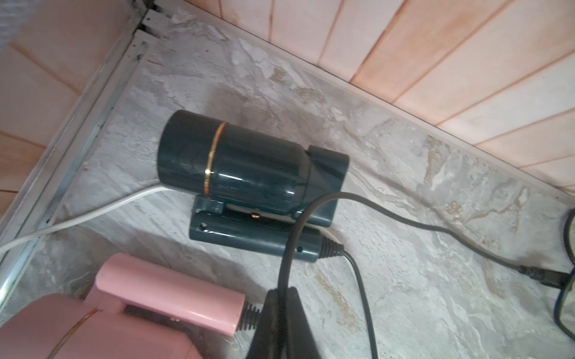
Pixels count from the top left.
Point (63,100) and the dark dryer at (249,167) are 10.0 inches apart.
The pink dryer at (171,290) and point (453,148) are 13.7 inches apart.
Point (338,62) and point (446,335) are 12.4 inches apart.
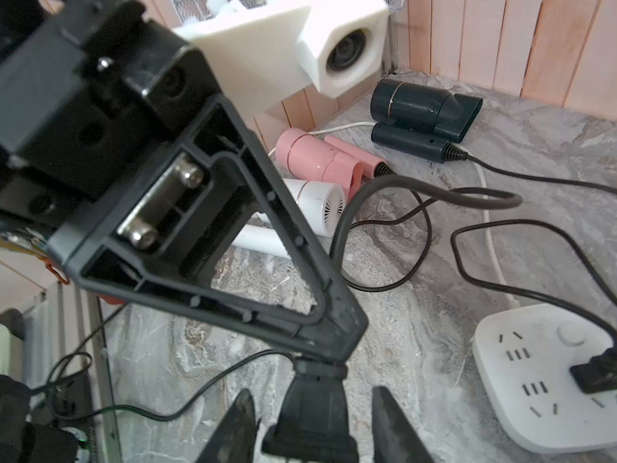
Point (75,26) and point (182,298) are 2.9 inches apart.
The seated plug at (596,373) and point (217,374) are 13.5 inches apart.
Point (328,305) and point (19,202) are 3.5 inches apart.
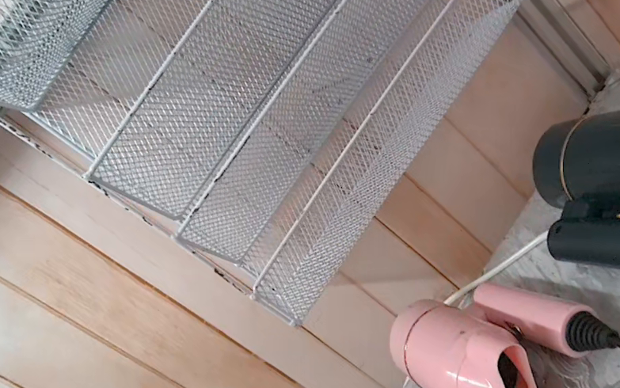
Point (560,238) and point (169,39) are 13.9 inches apart.
Point (232,199) and point (86,157) are 4.6 inches apart.
Point (406,295) and point (290,381) are 5.8 inches apart.
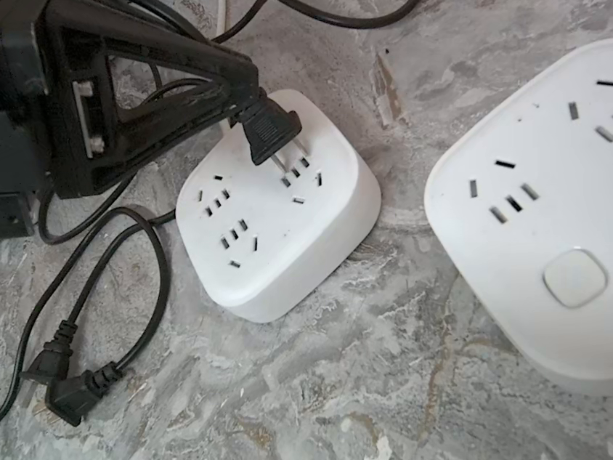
Point (401,159) and the black plug at (269,132) are 2.7 inches apart.
Point (189,107) and point (293,450) are 5.7 inches apart.
Point (371,150) and point (582,119) are 4.2 inches apart.
